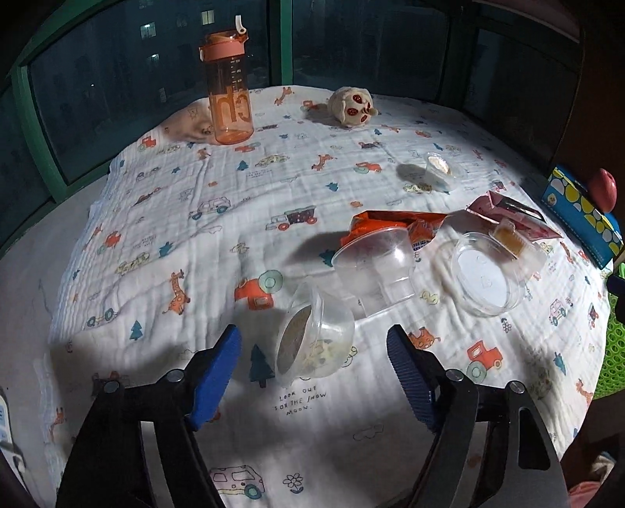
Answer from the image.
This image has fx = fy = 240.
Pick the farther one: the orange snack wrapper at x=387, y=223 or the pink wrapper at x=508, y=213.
pink wrapper

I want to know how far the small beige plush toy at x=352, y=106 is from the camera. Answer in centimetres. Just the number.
37.5

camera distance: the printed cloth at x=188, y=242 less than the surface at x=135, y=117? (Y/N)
Y

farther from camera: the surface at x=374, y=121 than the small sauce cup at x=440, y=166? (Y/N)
Y

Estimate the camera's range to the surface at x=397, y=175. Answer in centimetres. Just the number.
31.1

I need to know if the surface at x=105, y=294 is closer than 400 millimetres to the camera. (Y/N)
Y

